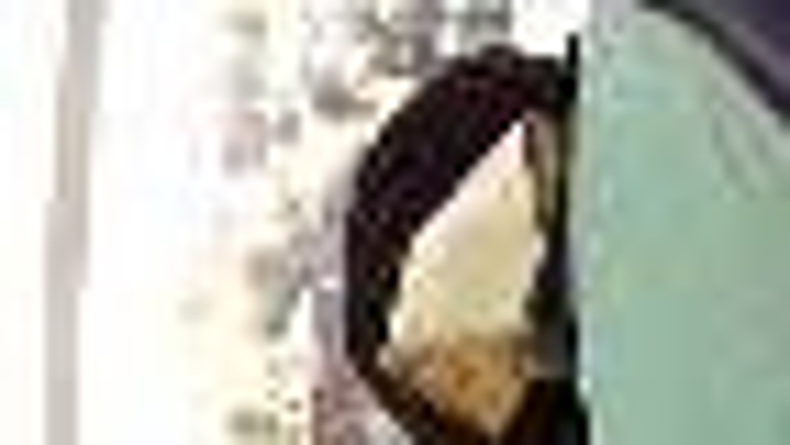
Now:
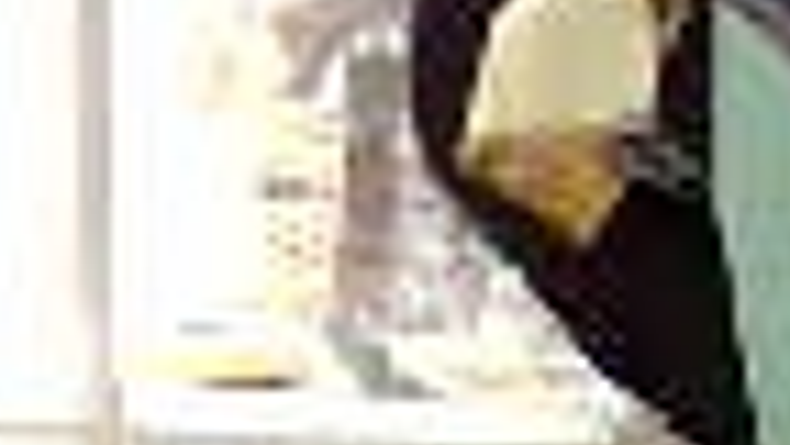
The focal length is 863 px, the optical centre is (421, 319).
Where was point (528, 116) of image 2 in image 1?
[444, 324]
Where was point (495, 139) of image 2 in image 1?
[416, 345]
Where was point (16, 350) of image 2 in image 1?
out of view
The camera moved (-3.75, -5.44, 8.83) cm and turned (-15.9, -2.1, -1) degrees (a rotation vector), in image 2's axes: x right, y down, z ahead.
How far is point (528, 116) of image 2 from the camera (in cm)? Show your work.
Same point in image 1: (444, 324)
Lens distortion: small
Corrected for the turn = (444, 324) rotated by (15.9, 2.1, 1) degrees = (479, 79)
Parallax in x = 479 - 528 = -49 px
Pixels from centre = 479 - 421 = 58 px
Depth = (focal length * move right - pixels from centre * move ahead) / parallax = (863 * (-3.75) - 58 * 8.83) / (-49) = (-3236.25 - 512.14) / (-49) = -3748.39 / (-49) = 76.5 cm
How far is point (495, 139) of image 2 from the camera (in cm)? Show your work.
Same point in image 1: (416, 345)
Lens distortion: small
Corrected for the turn = (416, 345) rotated by (15.9, 2.1, 1) degrees = (450, 101)
Parallax in x = 450 - 495 = -45 px
Pixels from centre = 450 - 421 = 29 px
Depth = (focal length * move right - pixels from centre * move ahead) / parallax = (863 * (-3.75) - 29 * 8.83) / (-45) = (-3236.25 - 256.07) / (-45) = -3492.32 / (-45) = 77.6 cm
